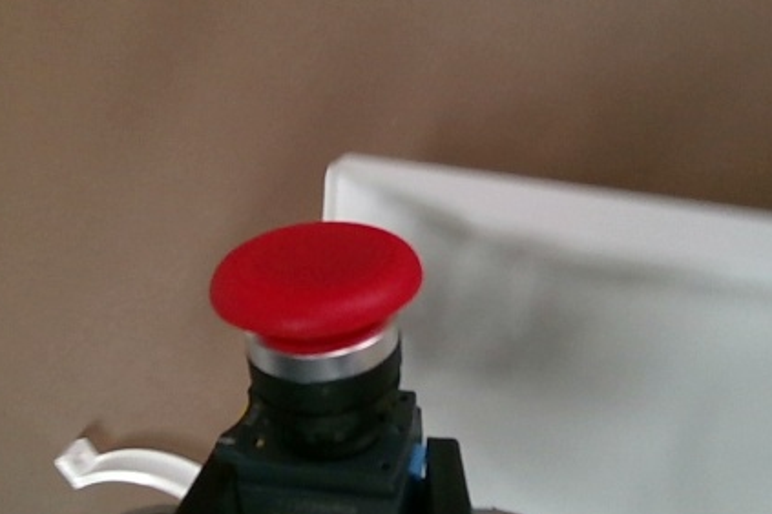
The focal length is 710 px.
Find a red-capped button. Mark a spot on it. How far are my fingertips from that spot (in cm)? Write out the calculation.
Where the fingertips would meet: at (341, 480), depth ≈ 16.4 cm
Red-capped button: at (316, 288), depth ≈ 12.3 cm
Ahead = object depth - fingertip depth = 12.3 - 16.4 = -4.1 cm
Right of the fingertips ≈ -0.2 cm
Down from the fingertips ≈ -4.8 cm
Straight-line distance = sqrt(ahead^2 + right^2 + down^2) = sqrt((-4.1)^2 + (-0.2)^2 + (-4.8)^2) = 6.3 cm
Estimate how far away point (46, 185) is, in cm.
42.6
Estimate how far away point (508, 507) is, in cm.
21.8
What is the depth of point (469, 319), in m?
0.208
